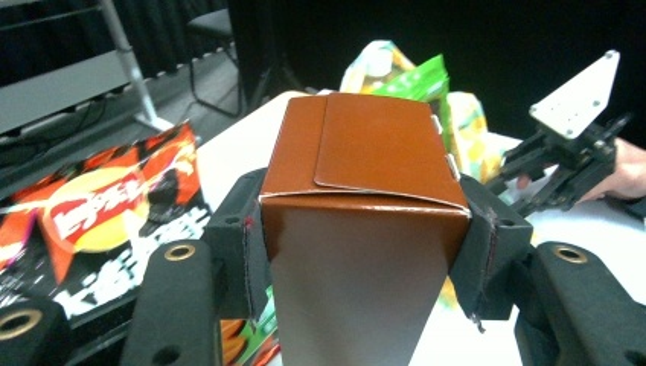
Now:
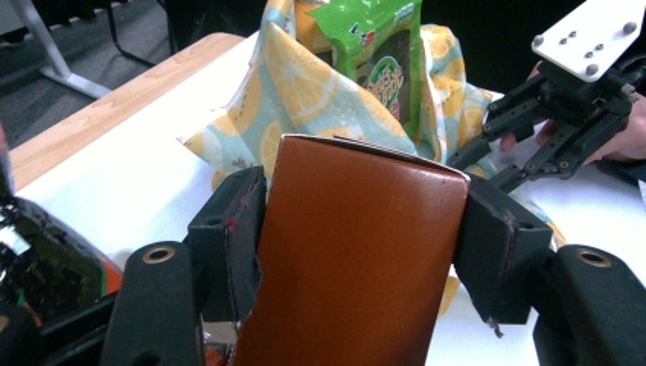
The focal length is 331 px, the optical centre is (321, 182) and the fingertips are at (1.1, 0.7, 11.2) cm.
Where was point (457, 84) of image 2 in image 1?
[480, 136]
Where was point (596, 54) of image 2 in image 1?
[573, 120]
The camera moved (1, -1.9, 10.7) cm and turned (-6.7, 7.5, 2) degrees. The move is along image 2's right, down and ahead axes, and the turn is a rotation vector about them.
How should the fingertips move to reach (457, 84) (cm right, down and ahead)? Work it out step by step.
In image 1: (480, 136)
Lens distortion: small
Without the rotation = (480, 136) rotated by (6.7, -7.5, -2) degrees = (430, 94)
Disparity in x = 430 − 457 = -27 px
Pixels from centre = 430 − 321 = 109 px
Depth = (focal length × move right − pixels from centre × move ahead) / disparity = (331 × 1 − 109 × 10.7) / (-27) = (331 − 1166.3) / (-27) = -835.3 / (-27) = 30.9 cm
Right of the camera ≈ 12.8 cm
Down from the camera ≈ -9.2 cm
From the fingertips = (right, down, depth) − fingertips = (12.8, -9.2, 30.9) − (1.1, 0.7, 11.2) = (11.7, -9.9, 19.7) cm
Between the fingers? no
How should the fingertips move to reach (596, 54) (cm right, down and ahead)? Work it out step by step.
In image 1: (573, 120)
Lens distortion: small
Without the rotation = (573, 120) rotated by (6.7, -7.5, -2) degrees = (514, 78)
Disparity in x = 514 − 596 = -82 px
Pixels from centre = 514 − 321 = 193 px
Depth = (focal length × move right − pixels from centre × move ahead) / disparity = (331 × 1 − 193 × 10.7) / (-82) = (331 − 2065.1) / (-82) = -1734.1 / (-82) = 21.1 cm
Right of the camera ≈ 17.7 cm
Down from the camera ≈ -8.3 cm
From the fingertips = (right, down, depth) − fingertips = (17.7, -8.3, 21.1) − (1.1, 0.7, 11.2) = (16.6, -9.0, 9.9) cm
Between the fingers? no
